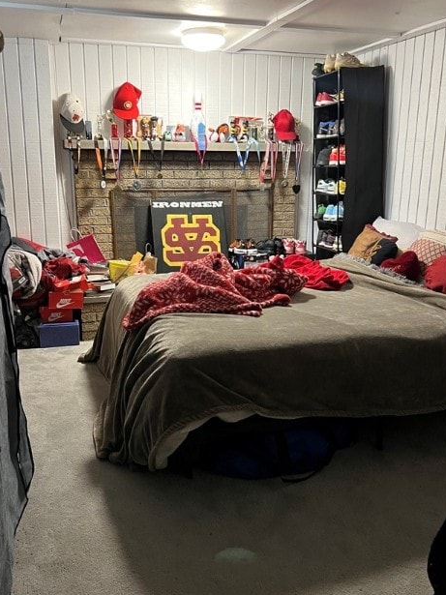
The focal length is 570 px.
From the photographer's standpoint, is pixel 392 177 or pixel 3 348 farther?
pixel 392 177

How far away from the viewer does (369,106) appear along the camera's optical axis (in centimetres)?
498

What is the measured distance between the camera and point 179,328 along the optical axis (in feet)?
8.83

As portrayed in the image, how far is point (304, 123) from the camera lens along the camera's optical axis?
588cm

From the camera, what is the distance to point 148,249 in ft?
18.3

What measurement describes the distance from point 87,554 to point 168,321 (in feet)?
3.64

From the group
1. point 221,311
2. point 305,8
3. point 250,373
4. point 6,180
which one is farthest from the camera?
point 6,180

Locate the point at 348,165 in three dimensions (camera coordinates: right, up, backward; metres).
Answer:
(1.10, 1.15, -5.00)

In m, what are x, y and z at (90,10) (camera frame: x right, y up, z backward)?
(-0.91, 1.97, -3.95)

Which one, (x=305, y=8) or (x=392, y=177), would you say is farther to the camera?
(x=392, y=177)

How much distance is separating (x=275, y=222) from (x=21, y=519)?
4234mm

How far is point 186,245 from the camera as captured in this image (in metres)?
5.58

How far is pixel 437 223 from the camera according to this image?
15.0 ft

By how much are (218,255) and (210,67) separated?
113 inches

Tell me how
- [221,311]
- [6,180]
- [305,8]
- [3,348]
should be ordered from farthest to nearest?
[6,180]
[305,8]
[221,311]
[3,348]

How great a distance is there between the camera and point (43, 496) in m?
2.44

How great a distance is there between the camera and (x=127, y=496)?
96.4 inches

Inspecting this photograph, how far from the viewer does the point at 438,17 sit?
13.4ft

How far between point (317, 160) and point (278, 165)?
1.79ft

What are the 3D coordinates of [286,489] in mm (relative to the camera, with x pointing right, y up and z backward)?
(280, -841, -2506)

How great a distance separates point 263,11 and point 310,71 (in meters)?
1.98

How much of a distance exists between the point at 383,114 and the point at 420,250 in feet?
5.32
